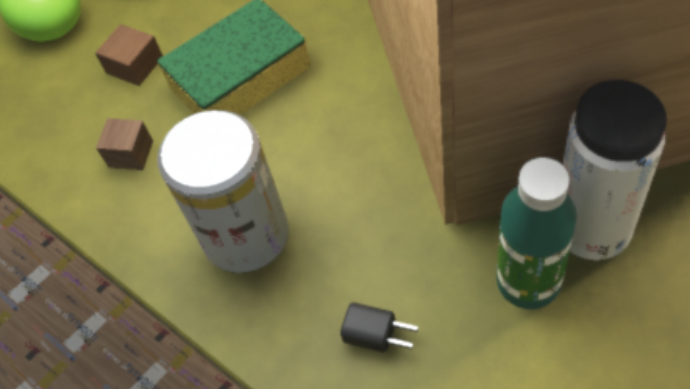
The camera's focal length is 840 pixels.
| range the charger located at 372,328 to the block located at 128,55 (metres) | 0.326 |
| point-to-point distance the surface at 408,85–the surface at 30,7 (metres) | 0.338 |
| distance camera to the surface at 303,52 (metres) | 0.727 |
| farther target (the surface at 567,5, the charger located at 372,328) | charger located at 372,328 |
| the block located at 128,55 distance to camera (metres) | 0.738 |
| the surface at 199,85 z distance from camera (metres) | 0.702 |
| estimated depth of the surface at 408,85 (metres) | 0.651 |
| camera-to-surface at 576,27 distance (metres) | 0.480 |
